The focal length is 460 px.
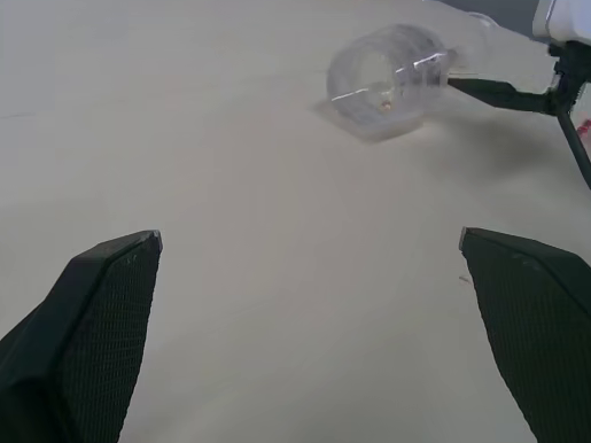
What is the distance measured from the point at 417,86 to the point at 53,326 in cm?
29.3

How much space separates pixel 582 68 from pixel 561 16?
0.043 meters

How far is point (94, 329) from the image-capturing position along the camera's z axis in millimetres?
66

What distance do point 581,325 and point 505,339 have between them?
21 millimetres

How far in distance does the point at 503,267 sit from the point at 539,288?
0.012 metres

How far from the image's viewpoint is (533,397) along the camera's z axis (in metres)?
0.078

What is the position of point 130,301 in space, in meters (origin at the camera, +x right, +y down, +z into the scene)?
(-0.030, 0.015, 0.082)

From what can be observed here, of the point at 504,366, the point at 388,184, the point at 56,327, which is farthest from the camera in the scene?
the point at 388,184

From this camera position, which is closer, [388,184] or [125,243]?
[125,243]

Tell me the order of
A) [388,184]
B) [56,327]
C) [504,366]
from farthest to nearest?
[388,184] → [504,366] → [56,327]

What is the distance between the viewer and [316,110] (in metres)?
0.342

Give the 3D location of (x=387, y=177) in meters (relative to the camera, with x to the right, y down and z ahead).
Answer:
(0.059, -0.029, 0.298)

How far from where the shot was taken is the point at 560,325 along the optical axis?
71mm

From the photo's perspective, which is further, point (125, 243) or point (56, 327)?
point (125, 243)

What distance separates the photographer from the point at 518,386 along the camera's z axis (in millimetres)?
82

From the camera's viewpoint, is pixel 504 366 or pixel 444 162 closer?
pixel 504 366

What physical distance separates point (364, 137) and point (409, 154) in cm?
3.4

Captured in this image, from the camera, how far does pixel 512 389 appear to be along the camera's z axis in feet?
0.276

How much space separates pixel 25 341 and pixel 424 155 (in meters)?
0.302

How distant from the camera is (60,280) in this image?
0.231 feet

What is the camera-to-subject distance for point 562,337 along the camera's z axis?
0.070 meters

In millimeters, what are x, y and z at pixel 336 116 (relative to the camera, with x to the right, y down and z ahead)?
(31, -80, 344)

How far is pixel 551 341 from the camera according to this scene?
7.3cm
